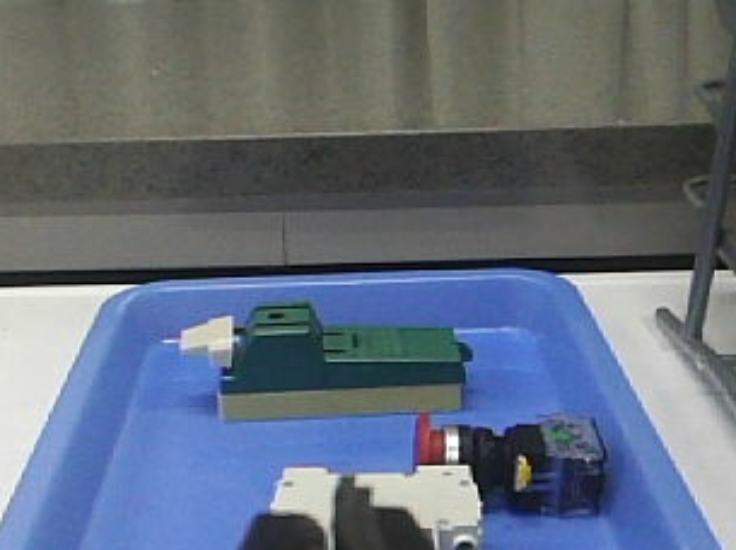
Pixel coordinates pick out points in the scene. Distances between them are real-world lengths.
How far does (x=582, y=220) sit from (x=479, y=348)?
0.144 metres

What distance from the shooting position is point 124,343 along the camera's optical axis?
61.9 centimetres

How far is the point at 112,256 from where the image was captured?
2.490 feet

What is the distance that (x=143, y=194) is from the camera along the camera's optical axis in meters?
0.738

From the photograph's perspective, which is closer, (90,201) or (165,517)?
(165,517)

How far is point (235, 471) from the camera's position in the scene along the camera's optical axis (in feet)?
1.734

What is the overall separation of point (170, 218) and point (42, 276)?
97 mm

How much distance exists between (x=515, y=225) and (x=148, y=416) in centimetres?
28.1

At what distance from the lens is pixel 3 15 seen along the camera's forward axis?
1.244 metres

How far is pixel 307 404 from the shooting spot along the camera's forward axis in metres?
0.570

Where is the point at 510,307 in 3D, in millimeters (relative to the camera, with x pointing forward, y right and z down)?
(666, 80, 18)

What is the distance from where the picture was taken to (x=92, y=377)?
1.853ft

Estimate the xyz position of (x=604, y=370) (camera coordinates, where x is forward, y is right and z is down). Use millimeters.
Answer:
(556, 110, 45)

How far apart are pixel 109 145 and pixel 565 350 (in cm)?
30.9

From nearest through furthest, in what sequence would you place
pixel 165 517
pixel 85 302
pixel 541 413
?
1. pixel 165 517
2. pixel 541 413
3. pixel 85 302

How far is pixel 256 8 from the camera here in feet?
4.107

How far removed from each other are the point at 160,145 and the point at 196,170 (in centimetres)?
2.6

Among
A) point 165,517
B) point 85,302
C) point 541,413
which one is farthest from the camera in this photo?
point 85,302

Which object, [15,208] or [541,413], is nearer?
[541,413]

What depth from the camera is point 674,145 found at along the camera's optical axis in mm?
721

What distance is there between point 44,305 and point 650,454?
1.309ft

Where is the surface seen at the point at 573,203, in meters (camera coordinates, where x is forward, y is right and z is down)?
(0.741, 0.127, -0.044)

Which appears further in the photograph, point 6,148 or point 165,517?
point 6,148
